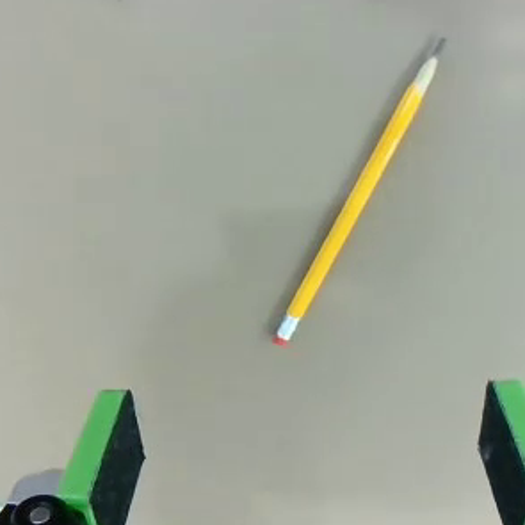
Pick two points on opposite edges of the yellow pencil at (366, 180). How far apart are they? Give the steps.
Actual size: about 15.9 cm
Edges: (278, 344), (443, 41)
Size in the image = sqrt((443 - 278)^2 + (344 - 41)^2) = 345 px
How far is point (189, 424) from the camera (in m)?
0.331
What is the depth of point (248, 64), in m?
0.266
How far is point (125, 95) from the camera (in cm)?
27.0
